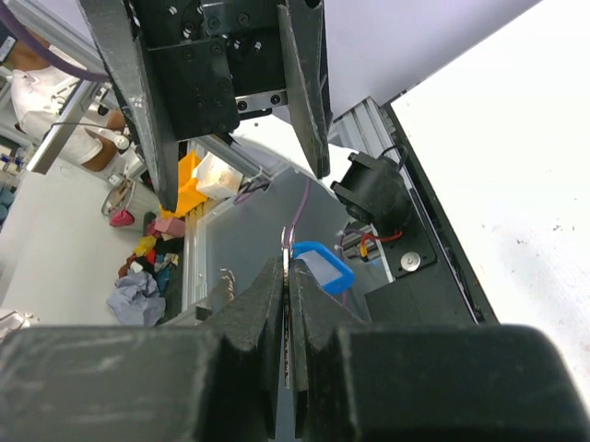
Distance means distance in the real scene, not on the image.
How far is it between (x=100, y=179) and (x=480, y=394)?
3.152 m

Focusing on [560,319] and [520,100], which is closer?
[560,319]

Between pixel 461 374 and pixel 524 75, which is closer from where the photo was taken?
pixel 461 374

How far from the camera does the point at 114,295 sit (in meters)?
2.311

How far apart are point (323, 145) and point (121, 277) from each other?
102.55 inches

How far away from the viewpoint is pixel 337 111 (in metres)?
0.765

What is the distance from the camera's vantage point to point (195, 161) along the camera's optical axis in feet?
3.160

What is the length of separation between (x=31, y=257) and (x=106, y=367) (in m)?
2.571

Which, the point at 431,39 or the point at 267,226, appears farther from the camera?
the point at 267,226

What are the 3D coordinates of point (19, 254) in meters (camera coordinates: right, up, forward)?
(-1.569, -0.200, 2.059)

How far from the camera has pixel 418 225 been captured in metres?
0.550

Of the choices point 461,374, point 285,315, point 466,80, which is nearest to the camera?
point 461,374

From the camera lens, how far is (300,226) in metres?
0.718

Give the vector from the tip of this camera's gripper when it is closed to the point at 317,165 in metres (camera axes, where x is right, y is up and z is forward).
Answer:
(0.013, 0.041, 0.001)

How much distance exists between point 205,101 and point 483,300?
423 mm

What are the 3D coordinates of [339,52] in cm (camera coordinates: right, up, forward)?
(8.4, 30.4, 65.5)

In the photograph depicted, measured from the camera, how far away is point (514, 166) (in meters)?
0.500

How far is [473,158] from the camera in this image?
0.545 metres

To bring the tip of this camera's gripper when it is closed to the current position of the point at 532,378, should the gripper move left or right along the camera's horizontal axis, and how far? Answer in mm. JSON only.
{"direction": "right", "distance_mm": 24}

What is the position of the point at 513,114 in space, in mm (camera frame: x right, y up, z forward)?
(328, 156, 533)

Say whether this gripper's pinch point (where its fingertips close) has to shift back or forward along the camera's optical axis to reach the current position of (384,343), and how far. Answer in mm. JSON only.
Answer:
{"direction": "back", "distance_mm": 116}

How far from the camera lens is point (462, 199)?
52.9cm

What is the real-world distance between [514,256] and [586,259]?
7.1 centimetres

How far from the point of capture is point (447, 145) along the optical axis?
583 mm

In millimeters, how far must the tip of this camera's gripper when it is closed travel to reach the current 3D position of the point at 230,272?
667

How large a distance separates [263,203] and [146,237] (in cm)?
201.4

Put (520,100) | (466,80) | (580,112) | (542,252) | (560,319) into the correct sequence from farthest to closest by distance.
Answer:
(466,80), (520,100), (580,112), (542,252), (560,319)
